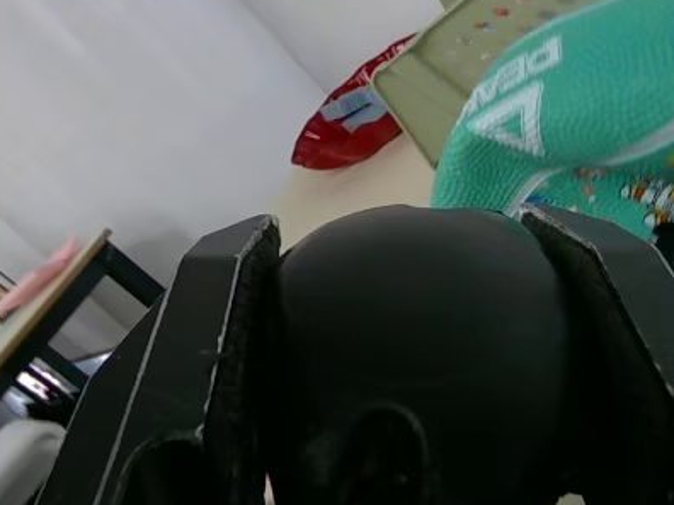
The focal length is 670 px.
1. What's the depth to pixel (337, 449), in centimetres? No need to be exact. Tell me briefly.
Around 7 cm.
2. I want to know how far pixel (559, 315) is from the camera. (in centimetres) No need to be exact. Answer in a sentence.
That's 7 cm.
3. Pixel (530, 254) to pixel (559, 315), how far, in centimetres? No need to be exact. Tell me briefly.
roughly 1 cm
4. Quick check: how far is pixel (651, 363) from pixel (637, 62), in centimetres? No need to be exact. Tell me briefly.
Somewhere around 15 cm.
